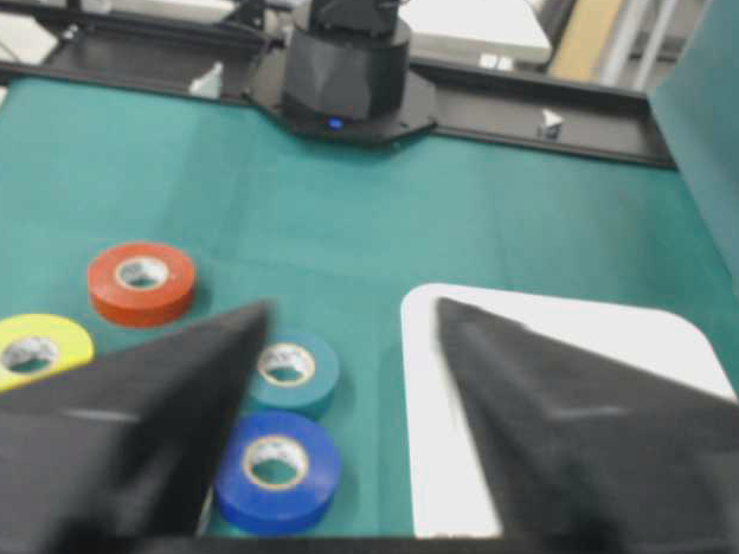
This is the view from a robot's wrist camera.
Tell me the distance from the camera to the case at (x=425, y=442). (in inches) 3.2 in
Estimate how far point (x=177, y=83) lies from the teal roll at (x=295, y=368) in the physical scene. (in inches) 29.9 in
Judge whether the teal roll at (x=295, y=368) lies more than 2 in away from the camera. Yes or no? Yes
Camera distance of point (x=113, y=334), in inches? 20.0 in
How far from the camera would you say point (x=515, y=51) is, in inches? 45.8 in
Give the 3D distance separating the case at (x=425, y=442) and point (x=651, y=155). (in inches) 33.2 in
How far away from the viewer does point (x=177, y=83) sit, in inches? 31.8 in
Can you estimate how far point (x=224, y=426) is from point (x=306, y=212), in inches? 22.7 in
